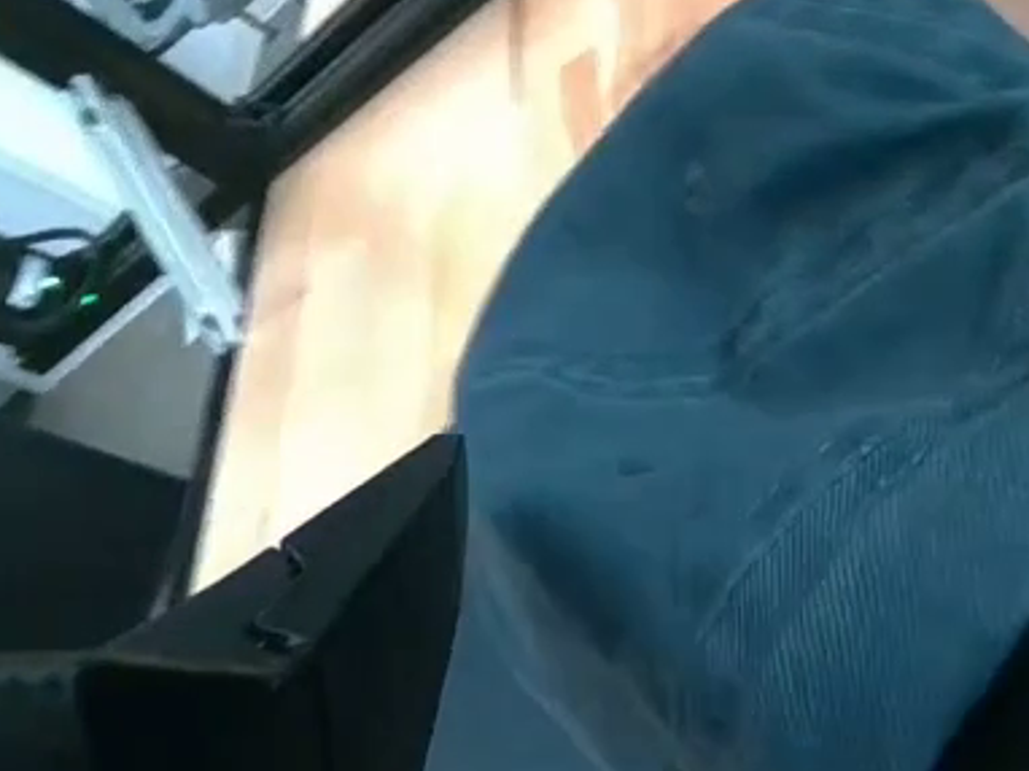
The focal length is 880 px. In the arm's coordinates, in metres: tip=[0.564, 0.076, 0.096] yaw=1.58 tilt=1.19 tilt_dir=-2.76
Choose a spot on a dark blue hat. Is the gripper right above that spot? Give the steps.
Dark blue hat: at (857, 341)
Going straight down, the gripper lands at: (674, 475)
Gap right in the image ≈ 0.025 m
Gap up in the image ≈ 0.010 m
Image right, in the arm's axes = (cos(yaw), sin(yaw)) = (cos(1.58), sin(1.58)) = (-0.009, 1.000)
Image up, in the arm's axes = (-sin(yaw), cos(yaw)) = (-1.000, -0.009)
Move = gap right × image right + gap up × image up = 0.025 × (-0.009, 1.000) + 0.010 × (-1.000, -0.009) = (-0.010, 0.025) m
New position = tip + move = (0.564, 0.076) + (-0.010, 0.025) = (0.554, 0.101) m
Length of the move = √((-0.010)² + 0.025²) = 0.027 m
Lined up (within 0.02 m)? 0.027 ≥ 0.02, so no
